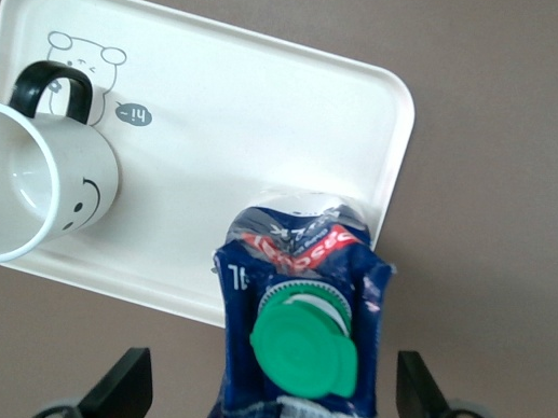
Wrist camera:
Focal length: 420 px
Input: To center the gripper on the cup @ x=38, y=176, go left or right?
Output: It's left for the cup @ x=38, y=176.
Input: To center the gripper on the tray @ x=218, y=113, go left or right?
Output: It's left for the tray @ x=218, y=113.
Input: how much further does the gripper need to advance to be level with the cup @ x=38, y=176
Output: About 14.4 cm along the axis.
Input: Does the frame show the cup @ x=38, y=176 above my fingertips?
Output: Yes.
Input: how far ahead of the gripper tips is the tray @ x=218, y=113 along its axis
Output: Close to 16.3 cm.
